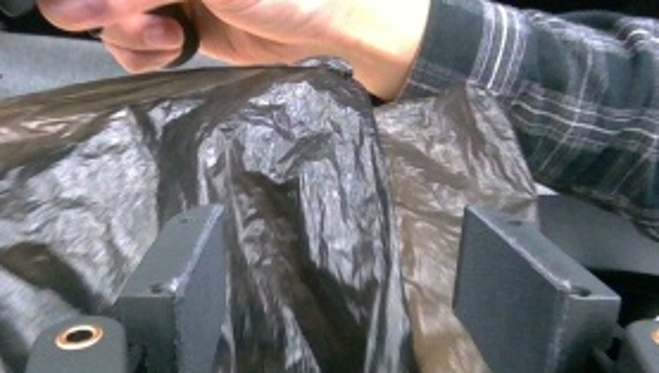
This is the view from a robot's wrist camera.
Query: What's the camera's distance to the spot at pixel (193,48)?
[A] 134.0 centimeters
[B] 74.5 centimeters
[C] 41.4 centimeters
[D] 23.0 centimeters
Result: D
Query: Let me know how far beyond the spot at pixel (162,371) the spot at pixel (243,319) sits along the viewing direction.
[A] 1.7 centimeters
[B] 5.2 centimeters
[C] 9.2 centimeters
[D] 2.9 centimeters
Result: B
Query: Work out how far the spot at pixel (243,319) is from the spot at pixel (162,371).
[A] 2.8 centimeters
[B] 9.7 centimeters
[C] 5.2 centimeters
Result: C
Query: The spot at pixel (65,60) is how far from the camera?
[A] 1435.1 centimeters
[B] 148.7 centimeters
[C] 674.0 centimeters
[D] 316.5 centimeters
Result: B
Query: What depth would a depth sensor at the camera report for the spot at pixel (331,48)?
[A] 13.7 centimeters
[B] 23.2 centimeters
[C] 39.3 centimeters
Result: B
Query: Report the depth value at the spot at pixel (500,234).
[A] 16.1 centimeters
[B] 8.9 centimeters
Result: B
